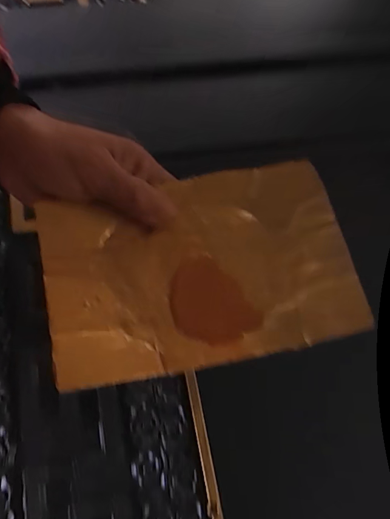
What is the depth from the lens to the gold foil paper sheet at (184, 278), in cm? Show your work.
Edge pixels: (45, 302), (350, 253)
Real span across the view ≈ 17.6 cm
Span in pixels = sqrt((350 - 45)^2 + (302 - 253)^2) = 309 px
Focal length ≈ 370 px
Depth = focal length * real span / span in pixels = 370 * 17.6 / 309 = 21.1 cm
